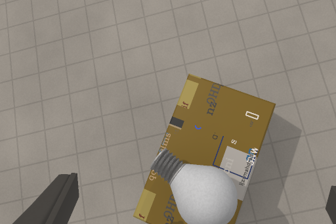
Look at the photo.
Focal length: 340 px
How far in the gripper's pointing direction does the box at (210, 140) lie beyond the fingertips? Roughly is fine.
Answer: ~4 cm
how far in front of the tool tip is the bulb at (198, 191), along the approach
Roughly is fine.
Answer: ~1 cm
